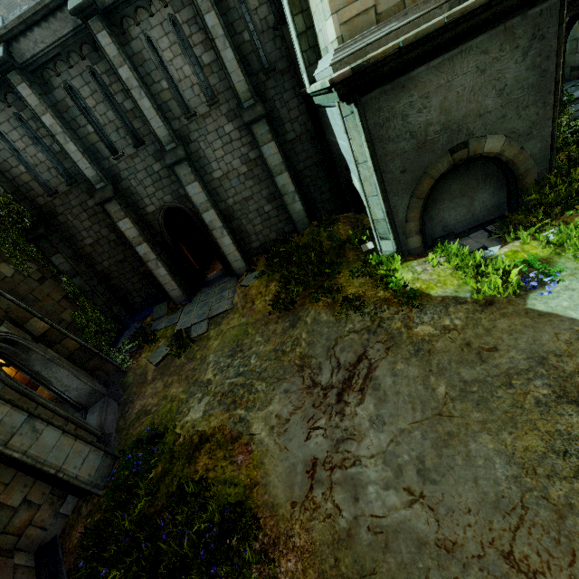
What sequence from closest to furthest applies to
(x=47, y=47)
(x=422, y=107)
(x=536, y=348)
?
(x=536, y=348) < (x=422, y=107) < (x=47, y=47)

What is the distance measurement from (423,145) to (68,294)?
14275mm

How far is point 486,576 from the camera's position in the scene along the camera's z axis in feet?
11.5

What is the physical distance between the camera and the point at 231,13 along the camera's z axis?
923cm

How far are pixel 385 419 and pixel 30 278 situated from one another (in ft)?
44.3

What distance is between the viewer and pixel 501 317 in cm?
586

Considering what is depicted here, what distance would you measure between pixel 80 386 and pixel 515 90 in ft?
47.3

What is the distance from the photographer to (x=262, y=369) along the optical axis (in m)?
7.88

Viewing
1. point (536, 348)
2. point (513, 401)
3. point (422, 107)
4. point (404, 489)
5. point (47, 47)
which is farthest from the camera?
point (47, 47)

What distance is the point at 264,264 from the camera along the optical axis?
12.2 meters

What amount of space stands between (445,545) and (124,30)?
48.5ft

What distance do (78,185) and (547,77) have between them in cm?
1502

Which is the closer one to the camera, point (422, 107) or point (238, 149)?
point (422, 107)

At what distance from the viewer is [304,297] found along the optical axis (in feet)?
29.8

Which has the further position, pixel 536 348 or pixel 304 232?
pixel 304 232

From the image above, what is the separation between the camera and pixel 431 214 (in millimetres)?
8312

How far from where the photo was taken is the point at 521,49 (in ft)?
20.2

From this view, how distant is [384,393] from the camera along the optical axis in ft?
19.2

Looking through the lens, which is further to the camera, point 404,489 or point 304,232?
point 304,232

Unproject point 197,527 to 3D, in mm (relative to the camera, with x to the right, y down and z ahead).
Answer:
(-1666, 4326, 5254)

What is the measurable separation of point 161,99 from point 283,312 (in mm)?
8702

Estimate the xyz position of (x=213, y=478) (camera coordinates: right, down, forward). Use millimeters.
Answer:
(-1587, 3917, 6012)

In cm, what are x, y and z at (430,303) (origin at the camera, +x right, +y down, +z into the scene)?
(328, 33, 675)
